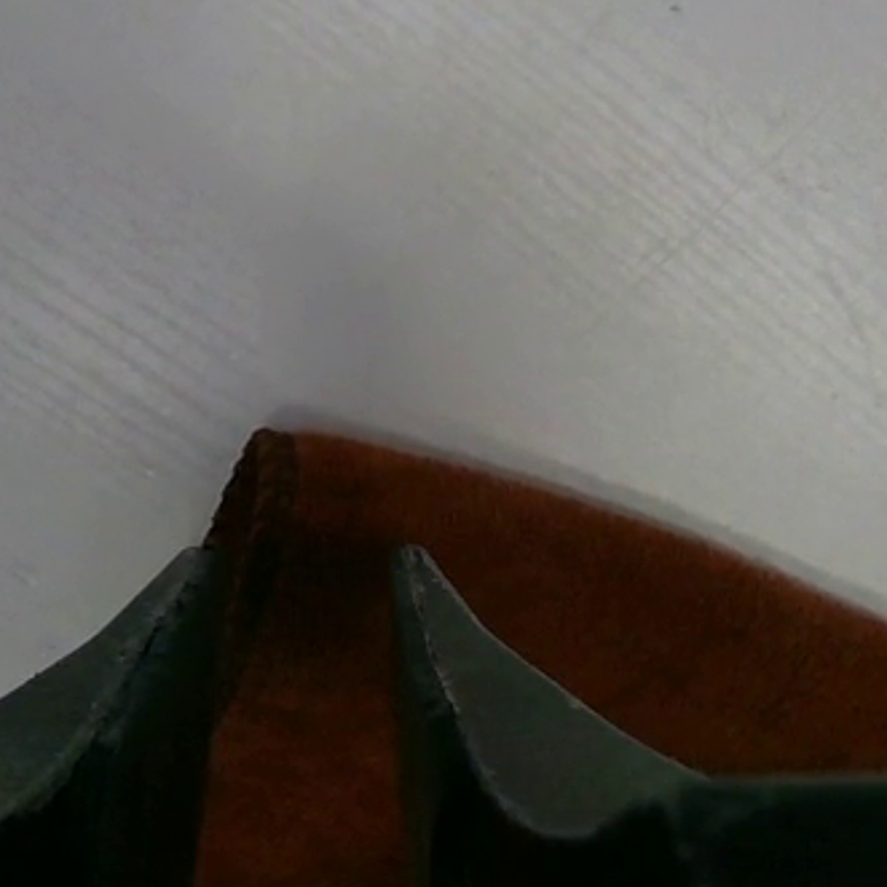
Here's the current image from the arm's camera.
How far does the brown cloth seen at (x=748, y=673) sit to either side of the jaws? Answer in a sentence. Measured left/right from the fingertips, the brown cloth sits 7.0 cm right.
